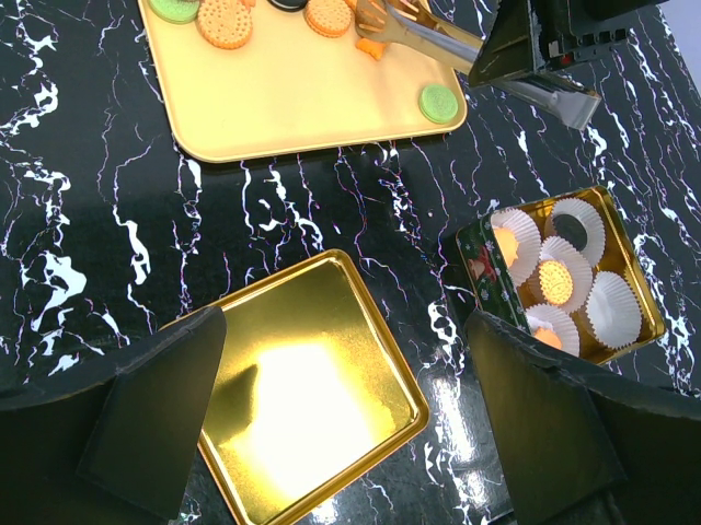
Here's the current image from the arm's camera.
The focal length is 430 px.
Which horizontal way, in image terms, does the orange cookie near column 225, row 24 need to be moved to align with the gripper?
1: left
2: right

2

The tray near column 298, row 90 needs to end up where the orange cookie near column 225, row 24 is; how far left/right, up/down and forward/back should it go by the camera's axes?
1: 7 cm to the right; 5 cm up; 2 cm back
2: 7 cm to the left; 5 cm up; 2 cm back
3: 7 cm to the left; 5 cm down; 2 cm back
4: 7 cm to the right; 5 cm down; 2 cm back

2

